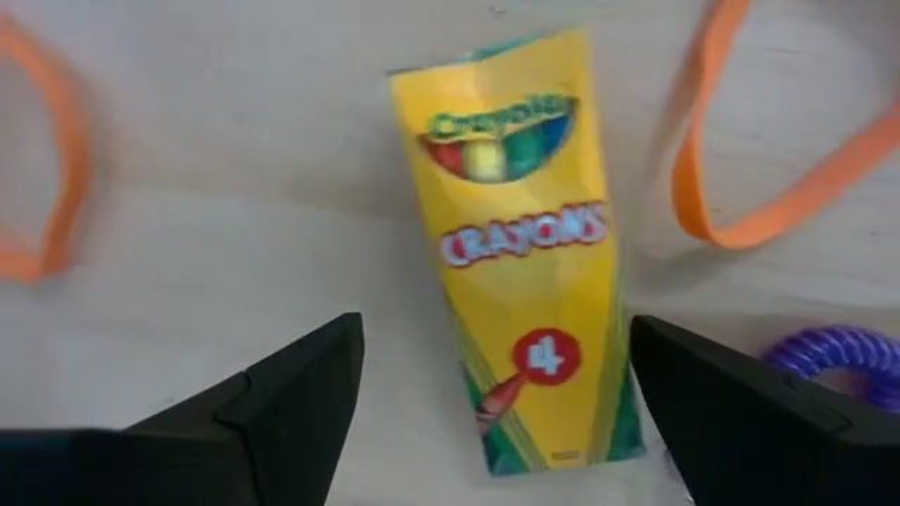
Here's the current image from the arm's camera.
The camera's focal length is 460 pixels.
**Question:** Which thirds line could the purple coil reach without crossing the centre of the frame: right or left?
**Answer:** right

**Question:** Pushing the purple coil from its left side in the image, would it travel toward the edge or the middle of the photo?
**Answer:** the edge

